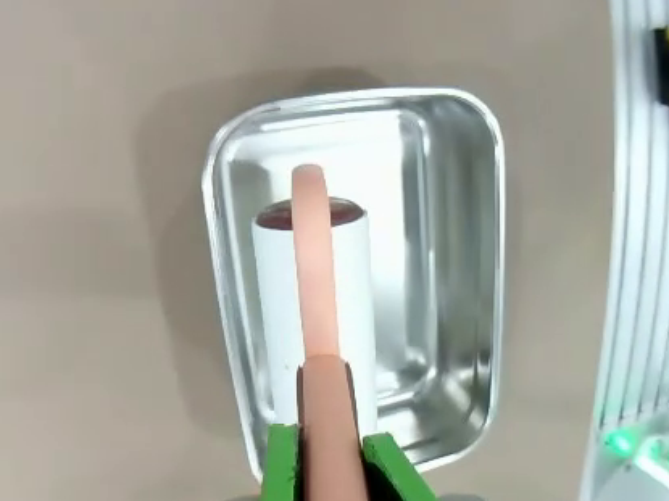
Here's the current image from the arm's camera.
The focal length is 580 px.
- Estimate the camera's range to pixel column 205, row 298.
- 11.2 in
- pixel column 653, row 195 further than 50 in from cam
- no
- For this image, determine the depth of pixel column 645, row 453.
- 23.6 in
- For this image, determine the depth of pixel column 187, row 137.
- 10.4 in
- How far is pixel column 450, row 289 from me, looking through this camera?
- 12.0 in
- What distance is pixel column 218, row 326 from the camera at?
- 11.4 in
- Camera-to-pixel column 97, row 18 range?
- 9.3 in
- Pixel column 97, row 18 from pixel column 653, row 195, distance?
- 20.6 in
